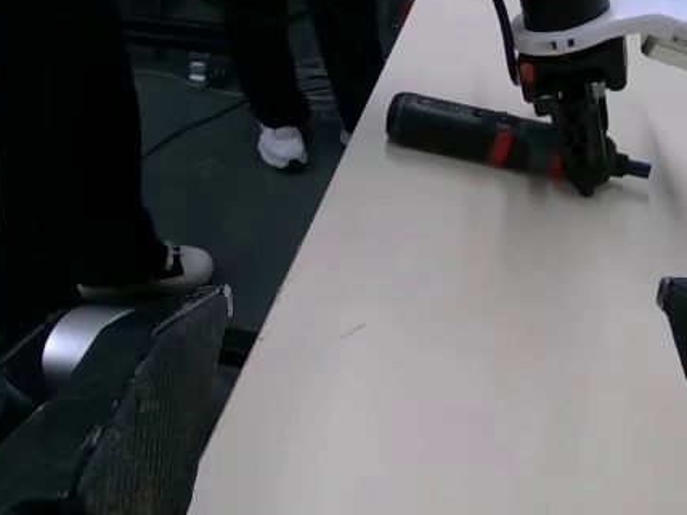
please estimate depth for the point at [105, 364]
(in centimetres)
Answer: It's about 7.2 centimetres away.
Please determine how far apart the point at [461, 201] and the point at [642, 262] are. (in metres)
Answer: Around 0.114 metres, point to point.
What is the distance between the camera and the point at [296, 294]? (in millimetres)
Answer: Approximately 340 millimetres.
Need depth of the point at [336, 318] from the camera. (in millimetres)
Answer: It's about 328 millimetres away.
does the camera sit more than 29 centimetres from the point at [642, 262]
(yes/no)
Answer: yes
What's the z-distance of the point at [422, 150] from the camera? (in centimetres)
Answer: That's 42.6 centimetres.
